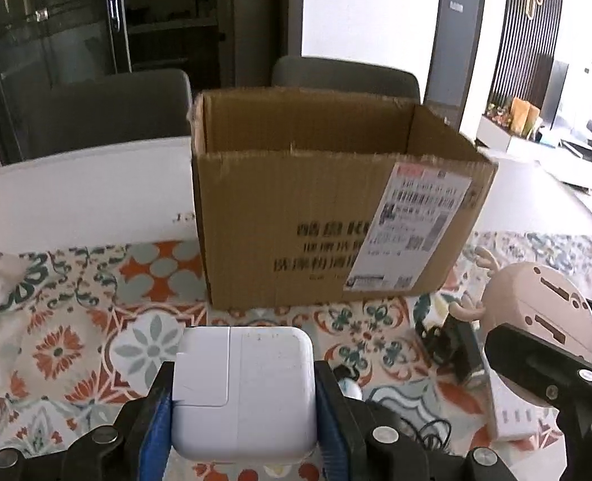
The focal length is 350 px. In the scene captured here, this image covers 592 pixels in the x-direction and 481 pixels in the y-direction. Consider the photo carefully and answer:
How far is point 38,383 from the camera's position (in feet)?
0.696

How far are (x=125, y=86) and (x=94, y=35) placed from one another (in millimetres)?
925

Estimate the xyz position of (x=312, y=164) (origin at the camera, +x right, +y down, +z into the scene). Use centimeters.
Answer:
(1.1, -4.7, 21.0)

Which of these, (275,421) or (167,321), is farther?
(167,321)

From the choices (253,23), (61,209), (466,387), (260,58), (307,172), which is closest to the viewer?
(307,172)

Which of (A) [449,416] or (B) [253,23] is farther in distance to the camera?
(B) [253,23]

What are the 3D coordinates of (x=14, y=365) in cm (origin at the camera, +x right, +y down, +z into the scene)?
(-25.0, 10.6, 21.9)

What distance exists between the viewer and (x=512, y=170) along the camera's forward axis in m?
0.651

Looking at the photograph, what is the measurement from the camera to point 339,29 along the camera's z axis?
3.998 ft

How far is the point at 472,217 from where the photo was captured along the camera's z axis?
0.266m

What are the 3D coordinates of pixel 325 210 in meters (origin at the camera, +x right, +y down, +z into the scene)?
(0.020, -0.020, 0.236)

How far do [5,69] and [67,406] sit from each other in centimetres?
167.7

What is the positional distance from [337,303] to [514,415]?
0.640 ft

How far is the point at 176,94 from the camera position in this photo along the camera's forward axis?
589mm

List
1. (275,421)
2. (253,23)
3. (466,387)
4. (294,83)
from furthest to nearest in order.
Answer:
(253,23) > (294,83) > (466,387) > (275,421)

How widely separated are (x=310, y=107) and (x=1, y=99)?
65.45 inches

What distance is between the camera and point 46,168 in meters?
0.494

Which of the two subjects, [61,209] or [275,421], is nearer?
[275,421]

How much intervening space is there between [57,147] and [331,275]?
2.049ft

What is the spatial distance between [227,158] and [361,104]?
7.76 inches

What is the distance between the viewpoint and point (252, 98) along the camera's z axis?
1.028 feet

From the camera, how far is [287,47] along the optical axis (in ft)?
4.066

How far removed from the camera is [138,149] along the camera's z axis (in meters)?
0.545
